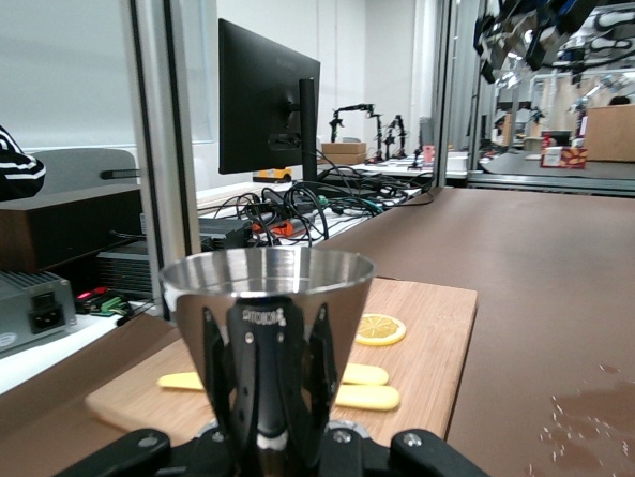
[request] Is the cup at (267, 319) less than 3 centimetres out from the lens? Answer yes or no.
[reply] No
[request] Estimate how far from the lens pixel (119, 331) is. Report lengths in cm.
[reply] Approximately 39.9 centimetres.
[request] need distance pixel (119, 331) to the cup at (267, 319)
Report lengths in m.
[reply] Around 0.375 metres.
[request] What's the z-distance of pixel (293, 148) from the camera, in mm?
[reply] Somewhere near 1202 millimetres.
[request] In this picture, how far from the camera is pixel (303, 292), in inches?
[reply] 3.2 inches, roughly.
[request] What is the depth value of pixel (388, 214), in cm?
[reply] That's 101.6 centimetres.
